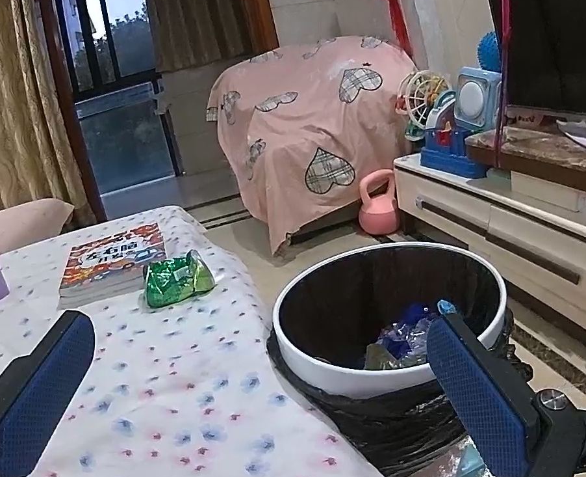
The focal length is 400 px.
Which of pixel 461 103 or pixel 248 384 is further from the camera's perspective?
pixel 461 103

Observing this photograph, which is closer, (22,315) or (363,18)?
(22,315)

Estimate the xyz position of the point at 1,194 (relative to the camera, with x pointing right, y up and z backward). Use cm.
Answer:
(-180.9, 23.5, -200.0)

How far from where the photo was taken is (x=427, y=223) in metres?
1.392

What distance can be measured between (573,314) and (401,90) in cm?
105.9

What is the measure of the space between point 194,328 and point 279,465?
0.664ft

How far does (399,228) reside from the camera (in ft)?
5.373

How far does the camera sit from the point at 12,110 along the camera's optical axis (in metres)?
1.855

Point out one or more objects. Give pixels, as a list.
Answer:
- bin (393, 318)

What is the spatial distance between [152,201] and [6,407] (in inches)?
128.82

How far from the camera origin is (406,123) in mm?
1525

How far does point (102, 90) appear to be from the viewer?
3352mm

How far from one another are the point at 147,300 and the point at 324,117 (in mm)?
1335

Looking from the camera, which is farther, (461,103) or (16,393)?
(461,103)

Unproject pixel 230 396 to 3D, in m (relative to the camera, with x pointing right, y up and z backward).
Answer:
(-0.047, -0.125, -0.296)

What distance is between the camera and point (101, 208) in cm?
239.2

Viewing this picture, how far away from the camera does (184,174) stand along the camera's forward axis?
373.6 cm

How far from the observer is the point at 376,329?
44.2 centimetres
